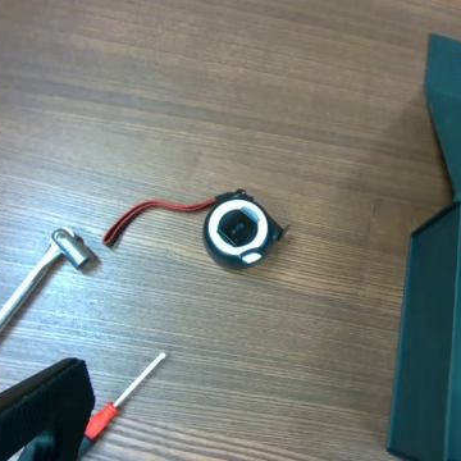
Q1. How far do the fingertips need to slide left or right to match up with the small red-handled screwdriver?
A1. Left: 5.1 in

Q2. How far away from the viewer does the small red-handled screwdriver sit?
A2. 11.3 in

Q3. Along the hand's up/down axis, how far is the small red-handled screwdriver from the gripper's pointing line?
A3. Down: 6.7 in

